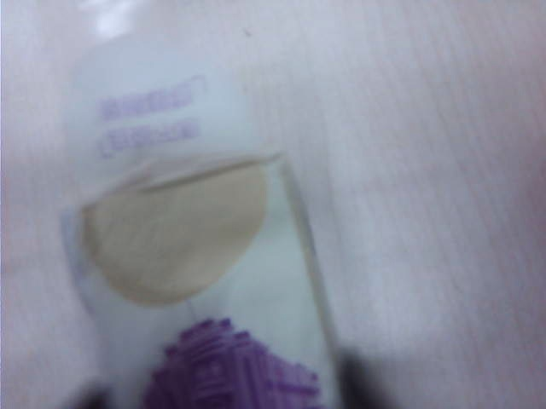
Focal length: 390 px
Taking depth into account, the surface at (152,189) and the packet at (212,281) are 1.1 inches apart.
The camera is separated from the surface at (157,244) by 3.8 inches.
The camera sees the packet at (212,281) at a depth of 3.7 inches.
Taking depth into account, the surface at (231,262) and the surface at (278,347) are 0.9 inches apart.
The photo places the surface at (231,262) at a depth of 3.8 inches.
